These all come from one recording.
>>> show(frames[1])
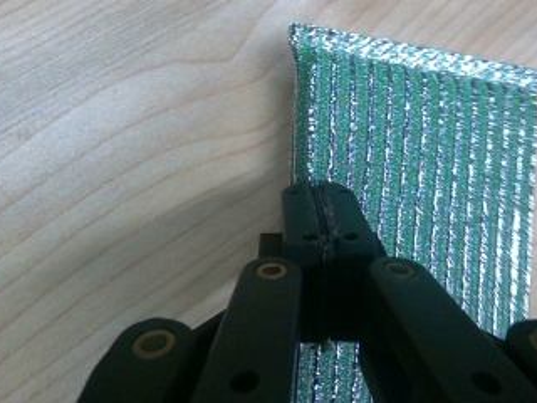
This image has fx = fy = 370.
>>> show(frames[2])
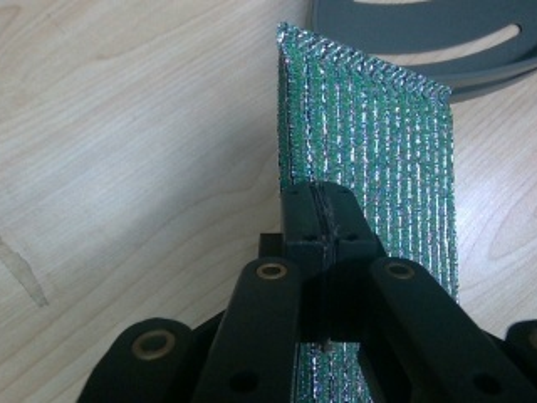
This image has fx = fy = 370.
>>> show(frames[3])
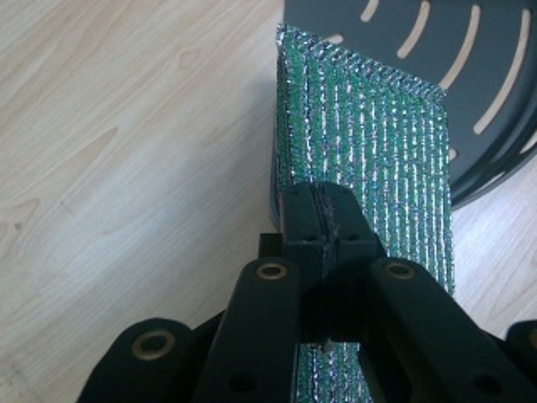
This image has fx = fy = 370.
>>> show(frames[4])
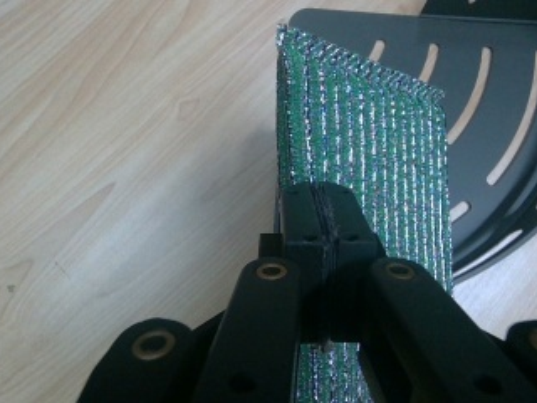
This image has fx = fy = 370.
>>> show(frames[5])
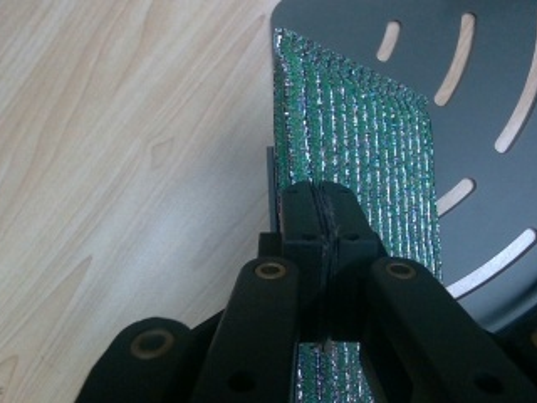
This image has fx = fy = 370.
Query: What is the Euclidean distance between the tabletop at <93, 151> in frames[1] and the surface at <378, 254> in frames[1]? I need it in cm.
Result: About 8.9 cm.
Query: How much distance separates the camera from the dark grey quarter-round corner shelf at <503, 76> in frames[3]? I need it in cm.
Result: About 26.9 cm.
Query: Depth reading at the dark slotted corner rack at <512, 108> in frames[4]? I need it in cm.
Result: About 25.8 cm.
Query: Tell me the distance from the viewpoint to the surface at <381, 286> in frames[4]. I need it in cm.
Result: About 7.0 cm.
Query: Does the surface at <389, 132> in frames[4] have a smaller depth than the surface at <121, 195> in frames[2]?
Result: Yes.
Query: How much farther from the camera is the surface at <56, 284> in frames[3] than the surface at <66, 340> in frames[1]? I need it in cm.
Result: 13.2 cm.
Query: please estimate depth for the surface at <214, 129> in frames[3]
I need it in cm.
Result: About 26.3 cm.
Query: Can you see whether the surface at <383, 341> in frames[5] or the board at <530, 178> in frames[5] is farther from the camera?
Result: The board at <530, 178> in frames[5].
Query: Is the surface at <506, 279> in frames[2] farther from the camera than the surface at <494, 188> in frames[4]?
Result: No.
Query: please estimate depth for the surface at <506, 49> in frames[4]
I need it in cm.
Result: About 26.7 cm.
